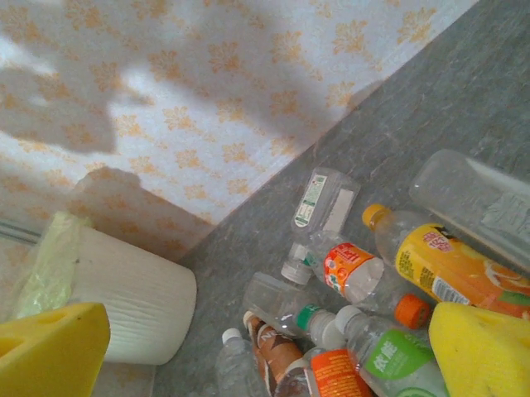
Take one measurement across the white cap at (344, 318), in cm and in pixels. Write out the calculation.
Actual size ≈ 2.9 cm
Opposite edges: (337, 327), (354, 307)
Size in pixels = √((354 - 337)² + (327 - 307)²) = 26 px
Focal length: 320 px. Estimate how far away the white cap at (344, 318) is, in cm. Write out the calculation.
Depth = focal length × actual size / size in pixels = 320 × 2.9 / 26 = 35.7 cm
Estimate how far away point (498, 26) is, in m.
0.401
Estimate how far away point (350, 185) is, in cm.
44.8
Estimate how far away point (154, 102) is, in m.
0.542
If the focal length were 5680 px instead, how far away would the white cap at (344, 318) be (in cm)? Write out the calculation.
Depth = focal length × actual size / size in pixels = 5680 × 2.9 / 26 = 633.5 cm
